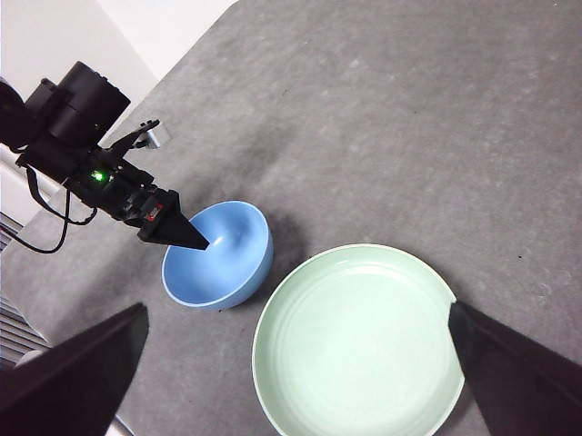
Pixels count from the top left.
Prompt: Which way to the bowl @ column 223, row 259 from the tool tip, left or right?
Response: left

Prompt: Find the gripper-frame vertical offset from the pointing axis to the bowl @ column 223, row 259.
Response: down by 0.158 meters

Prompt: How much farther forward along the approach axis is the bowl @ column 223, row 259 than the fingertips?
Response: 0.344 meters

